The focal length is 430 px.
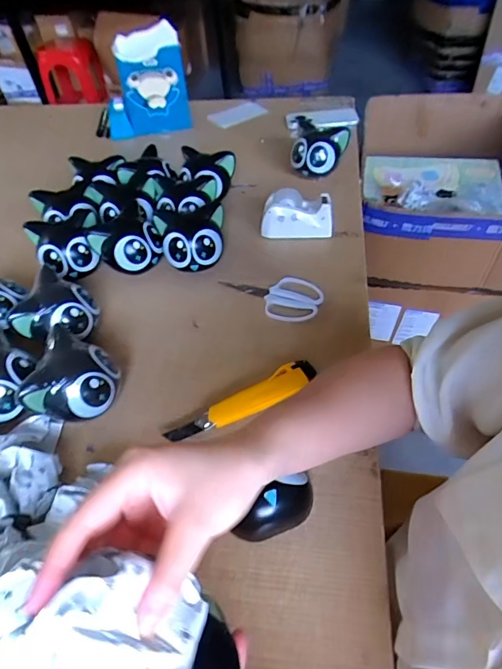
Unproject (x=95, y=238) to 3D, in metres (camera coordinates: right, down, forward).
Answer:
(-0.231, -0.143, 0.642)

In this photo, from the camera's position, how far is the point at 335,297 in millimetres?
621

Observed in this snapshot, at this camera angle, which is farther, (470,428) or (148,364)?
(148,364)

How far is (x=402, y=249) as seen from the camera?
885 millimetres

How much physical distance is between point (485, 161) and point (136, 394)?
1.030 metres

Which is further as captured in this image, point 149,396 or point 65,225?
point 65,225

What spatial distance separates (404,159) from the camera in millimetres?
1063

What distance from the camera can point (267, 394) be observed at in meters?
0.495

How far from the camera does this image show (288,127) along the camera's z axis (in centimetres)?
100.2

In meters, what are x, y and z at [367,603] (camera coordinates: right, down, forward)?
(0.101, 0.234, 0.374)

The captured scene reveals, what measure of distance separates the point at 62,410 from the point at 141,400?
0.300 ft

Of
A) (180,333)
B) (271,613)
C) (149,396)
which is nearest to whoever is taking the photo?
(271,613)

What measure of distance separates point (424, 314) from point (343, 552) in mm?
747

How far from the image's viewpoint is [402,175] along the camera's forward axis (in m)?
1.104

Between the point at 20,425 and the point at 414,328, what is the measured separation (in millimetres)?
889

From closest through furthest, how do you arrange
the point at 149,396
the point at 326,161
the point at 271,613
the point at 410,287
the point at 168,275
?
1. the point at 271,613
2. the point at 149,396
3. the point at 168,275
4. the point at 326,161
5. the point at 410,287

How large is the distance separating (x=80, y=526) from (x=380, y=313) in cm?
93.1

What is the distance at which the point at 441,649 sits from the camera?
0.261 m

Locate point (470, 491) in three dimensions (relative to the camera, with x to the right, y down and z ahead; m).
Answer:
(0.146, 0.104, 0.286)

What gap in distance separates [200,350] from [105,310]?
0.528 ft

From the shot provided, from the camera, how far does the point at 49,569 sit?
0.704ft

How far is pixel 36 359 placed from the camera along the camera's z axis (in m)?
0.515

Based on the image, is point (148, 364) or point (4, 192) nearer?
point (148, 364)
